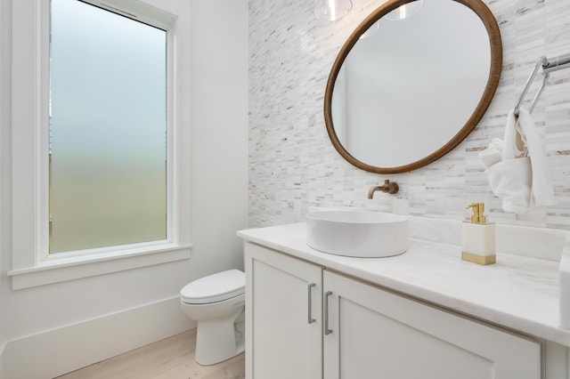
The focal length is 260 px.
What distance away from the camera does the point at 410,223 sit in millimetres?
1101

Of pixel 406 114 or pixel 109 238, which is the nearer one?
pixel 406 114

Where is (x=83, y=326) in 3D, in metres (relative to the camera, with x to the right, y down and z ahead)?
(-1.19, 0.81, 1.53)

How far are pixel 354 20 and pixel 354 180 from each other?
2.70 ft

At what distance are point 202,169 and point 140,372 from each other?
1323mm

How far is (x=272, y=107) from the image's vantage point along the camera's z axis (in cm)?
194

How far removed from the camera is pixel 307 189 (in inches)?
64.5

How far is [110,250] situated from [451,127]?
2.03 m

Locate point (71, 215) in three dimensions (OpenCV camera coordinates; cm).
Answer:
(-132, 16, 161)

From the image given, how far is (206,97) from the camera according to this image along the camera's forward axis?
2.02 metres

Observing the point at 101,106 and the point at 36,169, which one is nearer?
the point at 36,169

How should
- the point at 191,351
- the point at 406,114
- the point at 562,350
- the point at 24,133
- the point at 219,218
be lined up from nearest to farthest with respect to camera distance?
the point at 562,350 → the point at 406,114 → the point at 24,133 → the point at 191,351 → the point at 219,218

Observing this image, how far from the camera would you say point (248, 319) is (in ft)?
3.88

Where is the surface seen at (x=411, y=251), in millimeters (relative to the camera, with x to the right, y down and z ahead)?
(427, 210, 877)

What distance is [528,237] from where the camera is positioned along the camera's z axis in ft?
2.60

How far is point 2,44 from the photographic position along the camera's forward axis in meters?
1.31

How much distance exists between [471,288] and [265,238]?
70cm

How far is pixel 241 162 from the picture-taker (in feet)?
7.25

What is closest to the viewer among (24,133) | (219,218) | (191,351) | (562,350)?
(562,350)

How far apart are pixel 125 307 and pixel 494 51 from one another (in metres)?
2.28

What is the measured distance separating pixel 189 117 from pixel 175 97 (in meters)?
0.18

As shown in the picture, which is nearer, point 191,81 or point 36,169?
point 36,169

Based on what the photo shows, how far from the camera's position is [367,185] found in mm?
1296
